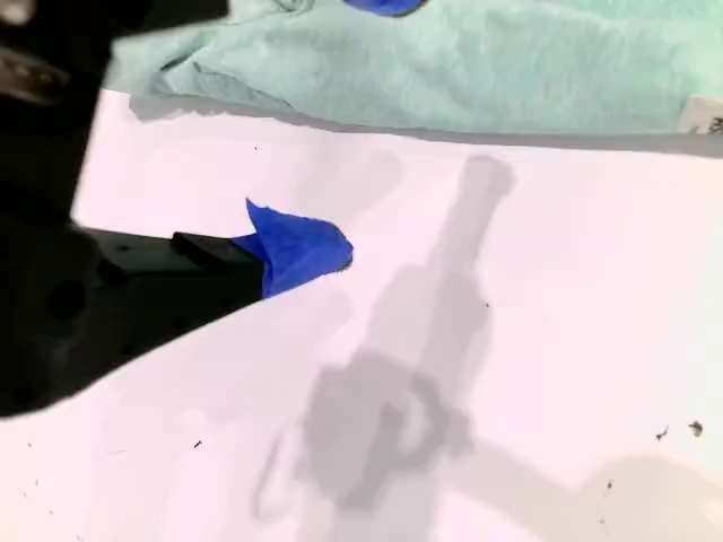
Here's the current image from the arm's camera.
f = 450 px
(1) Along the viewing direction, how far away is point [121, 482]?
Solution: About 21 cm
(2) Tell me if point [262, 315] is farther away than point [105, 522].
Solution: Nope
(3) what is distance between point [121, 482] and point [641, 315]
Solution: About 22 cm
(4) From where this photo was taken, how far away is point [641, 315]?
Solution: About 11 cm
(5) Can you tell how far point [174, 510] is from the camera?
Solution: About 18 cm
